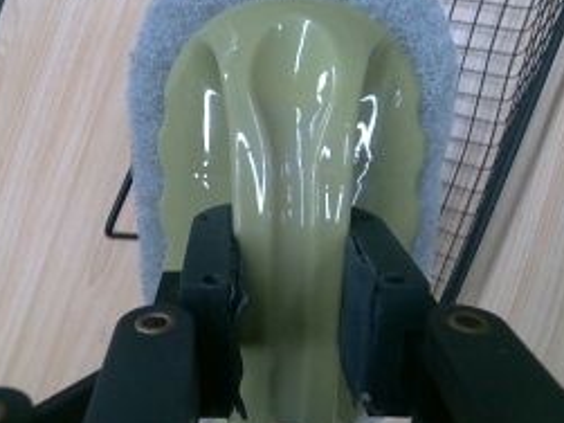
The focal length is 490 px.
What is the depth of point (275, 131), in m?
0.091
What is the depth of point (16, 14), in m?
0.407
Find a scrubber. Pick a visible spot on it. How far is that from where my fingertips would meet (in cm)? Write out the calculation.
Where the fingertips would meet: pixel (275, 250), depth: about 11.4 cm
Scrubber: pixel (290, 88), depth: about 9.0 cm
Forward = object depth - fingertip depth = 9.0 - 11.4 = -2.4 cm
Right of the fingertips: about 0.1 cm
Down from the fingertips: about -3.1 cm
Distance = sqrt(forward^2 + right^2 + down^2) = sqrt((-2.4)^2 + 0.1^2 + (-3.1)^2) = 3.9 cm
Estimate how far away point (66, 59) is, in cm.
38.5
